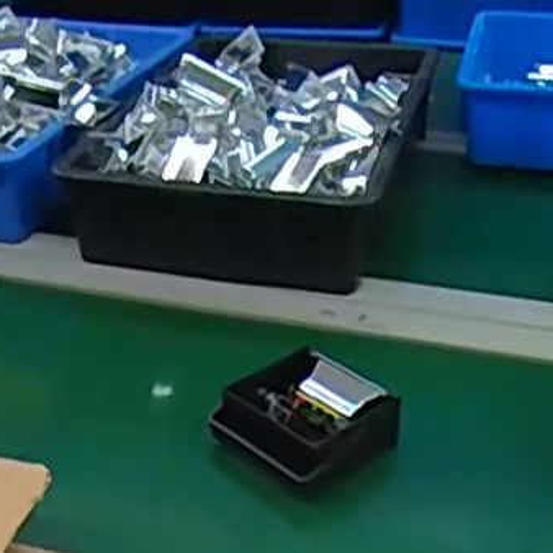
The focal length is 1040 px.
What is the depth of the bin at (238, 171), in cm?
101.0
